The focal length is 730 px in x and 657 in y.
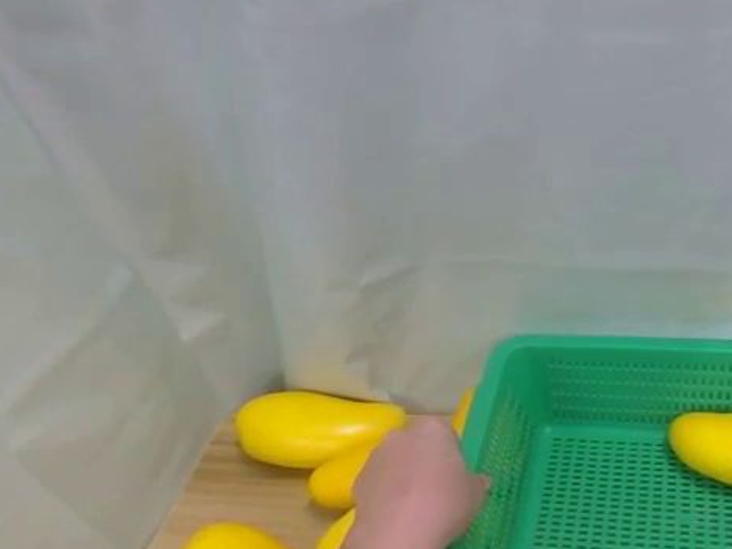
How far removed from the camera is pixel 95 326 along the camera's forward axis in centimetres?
62.5

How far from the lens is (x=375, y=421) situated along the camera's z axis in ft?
2.362

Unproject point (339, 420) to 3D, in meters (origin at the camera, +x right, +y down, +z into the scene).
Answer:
(-0.026, 0.155, 0.720)

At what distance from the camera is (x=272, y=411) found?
71.1 cm

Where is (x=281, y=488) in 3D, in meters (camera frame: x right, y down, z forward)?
(-0.080, 0.224, 0.714)

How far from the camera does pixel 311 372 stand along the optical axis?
71.7cm

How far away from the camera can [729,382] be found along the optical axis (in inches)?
22.53

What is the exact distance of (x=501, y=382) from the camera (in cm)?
60.9

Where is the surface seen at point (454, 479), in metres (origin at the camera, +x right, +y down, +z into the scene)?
(0.051, 0.137, 0.436)

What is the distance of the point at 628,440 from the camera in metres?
0.624

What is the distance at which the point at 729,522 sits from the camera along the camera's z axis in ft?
1.761

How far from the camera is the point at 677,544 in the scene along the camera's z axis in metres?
0.533
